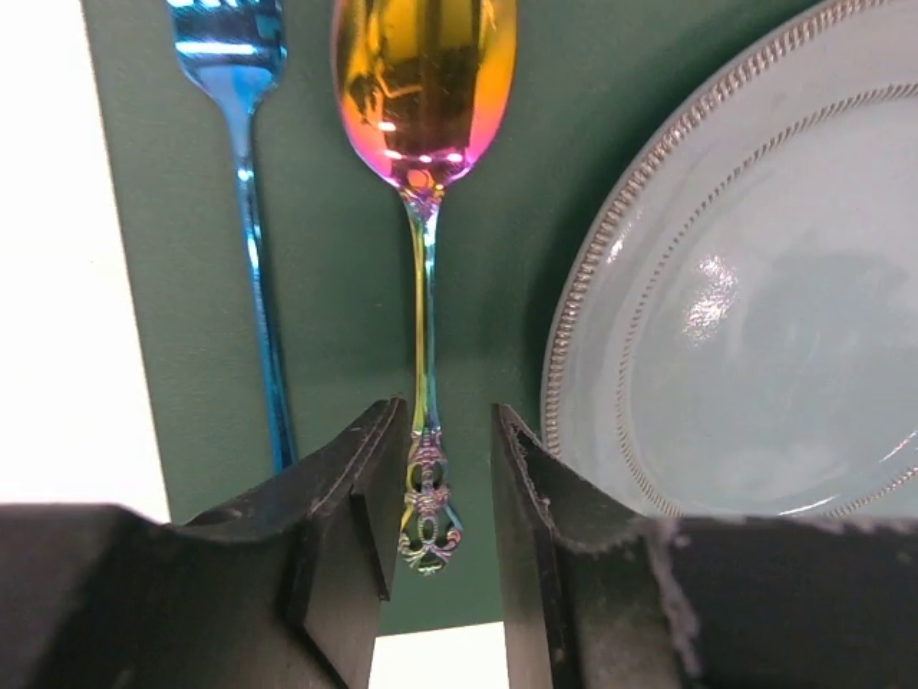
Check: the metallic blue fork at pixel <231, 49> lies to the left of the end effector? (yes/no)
yes
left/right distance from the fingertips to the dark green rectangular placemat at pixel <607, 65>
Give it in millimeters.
right by 41
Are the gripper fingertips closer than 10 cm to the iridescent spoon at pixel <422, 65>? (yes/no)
yes
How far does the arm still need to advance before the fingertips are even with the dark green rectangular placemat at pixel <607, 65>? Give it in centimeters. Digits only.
7.1
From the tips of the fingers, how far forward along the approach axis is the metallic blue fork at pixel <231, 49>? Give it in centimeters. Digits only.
5.1
